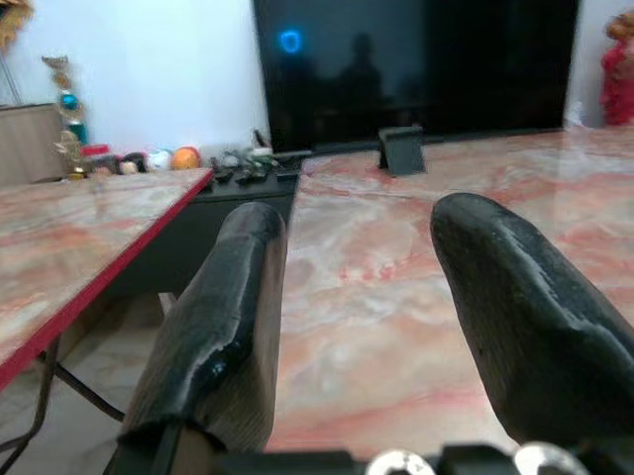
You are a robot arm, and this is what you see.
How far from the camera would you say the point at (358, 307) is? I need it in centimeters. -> 34.3 centimeters
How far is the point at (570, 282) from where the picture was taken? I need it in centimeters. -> 6.1 centimeters
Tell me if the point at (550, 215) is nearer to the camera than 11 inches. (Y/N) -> N
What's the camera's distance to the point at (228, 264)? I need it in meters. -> 0.067 meters
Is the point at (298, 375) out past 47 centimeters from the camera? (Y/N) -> N
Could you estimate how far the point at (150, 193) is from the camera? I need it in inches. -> 30.9 inches
